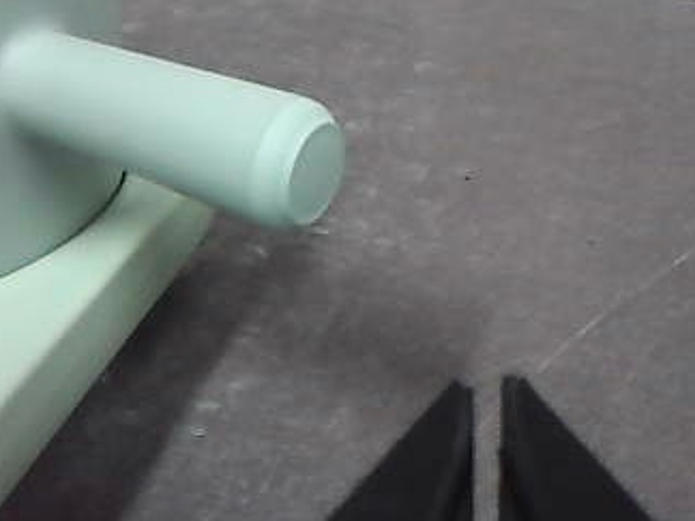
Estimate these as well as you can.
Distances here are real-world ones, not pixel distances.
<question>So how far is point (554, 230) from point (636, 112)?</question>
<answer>Estimated: 13.9cm.</answer>
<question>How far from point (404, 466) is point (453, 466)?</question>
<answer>It comes to 0.5cm.</answer>
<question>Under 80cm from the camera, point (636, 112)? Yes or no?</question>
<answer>yes</answer>
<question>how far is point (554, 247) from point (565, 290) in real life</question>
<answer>They're about 3.0cm apart.</answer>
